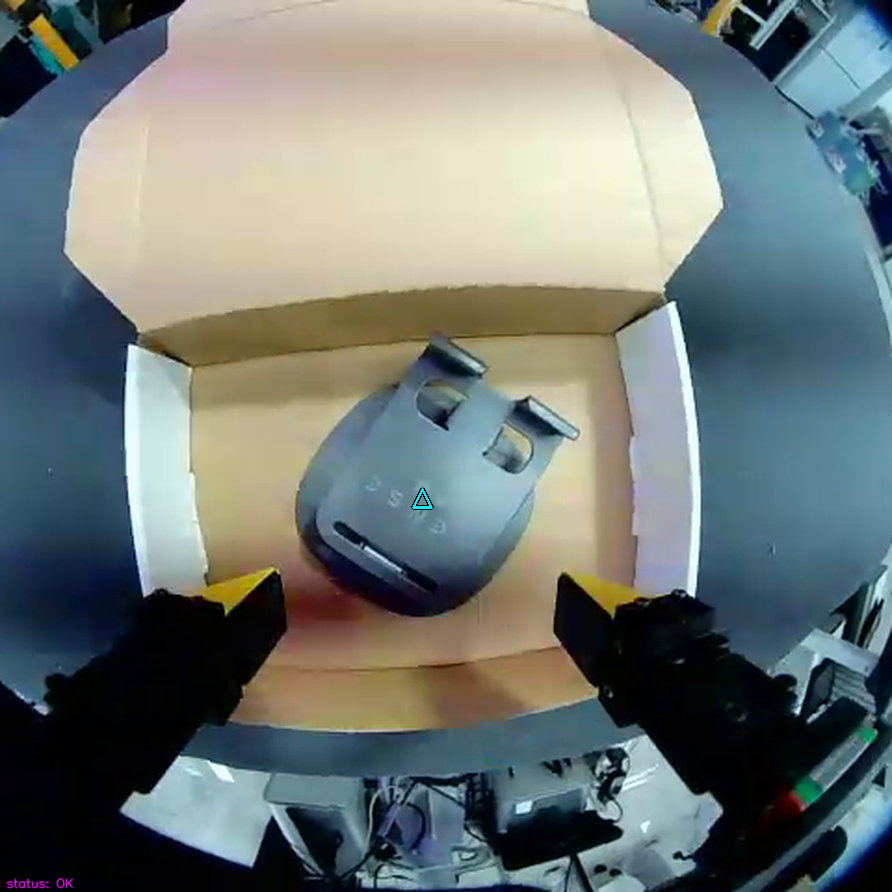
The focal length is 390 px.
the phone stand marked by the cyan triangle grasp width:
3.2 inches
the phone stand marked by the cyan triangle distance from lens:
5.1 inches
